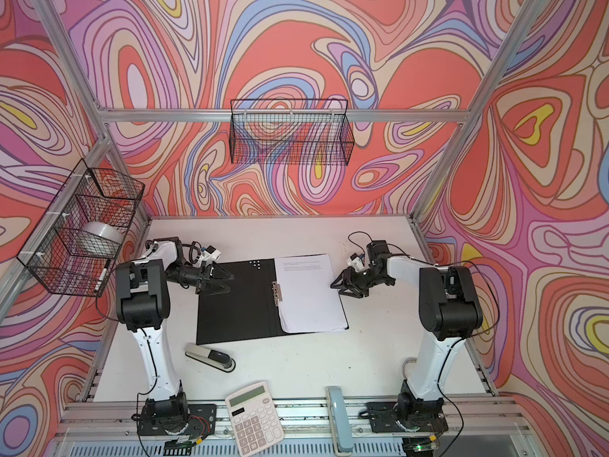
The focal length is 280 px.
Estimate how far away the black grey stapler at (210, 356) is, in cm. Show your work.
Edges: (185, 344), (234, 367)
True size ≈ 16.6 cm
Size in pixels = √((234 - 185)² + (367 - 344)²) = 54 px
Depth = focal length × true size / size in pixels = 280 × 16.6 / 54 = 86.1 cm
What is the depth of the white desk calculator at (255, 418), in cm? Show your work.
Edges: (234, 425), (276, 412)
True size ≈ 10.9 cm
Size in pixels = √((276 - 234)² + (425 - 412)²) = 44 px
Depth = focal length × true size / size in pixels = 280 × 10.9 / 44 = 69.4 cm
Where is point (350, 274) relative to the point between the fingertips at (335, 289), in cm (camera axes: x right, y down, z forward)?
2.8, -6.3, -8.5
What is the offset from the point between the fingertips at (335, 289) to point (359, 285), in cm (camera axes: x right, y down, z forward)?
5.5, -2.8, -9.2
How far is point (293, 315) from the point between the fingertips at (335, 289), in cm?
17.9
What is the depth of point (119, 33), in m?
0.767
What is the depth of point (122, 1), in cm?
72.4
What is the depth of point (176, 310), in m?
0.951
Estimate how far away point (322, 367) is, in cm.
83.7
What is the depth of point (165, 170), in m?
1.096
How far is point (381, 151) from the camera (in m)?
1.046
